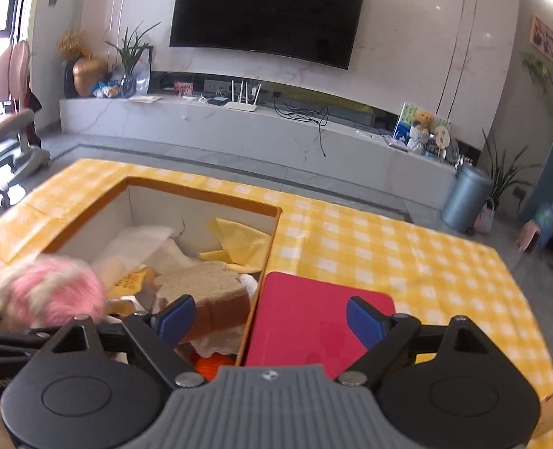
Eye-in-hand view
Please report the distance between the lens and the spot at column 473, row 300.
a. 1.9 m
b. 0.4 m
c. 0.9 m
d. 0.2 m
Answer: b
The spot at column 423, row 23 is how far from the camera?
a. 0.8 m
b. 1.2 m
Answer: b
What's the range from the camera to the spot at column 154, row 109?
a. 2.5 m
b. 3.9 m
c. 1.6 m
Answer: c
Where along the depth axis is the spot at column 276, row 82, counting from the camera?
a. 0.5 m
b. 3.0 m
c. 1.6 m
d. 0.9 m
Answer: c
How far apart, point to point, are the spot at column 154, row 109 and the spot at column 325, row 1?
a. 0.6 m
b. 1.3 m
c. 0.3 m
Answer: b
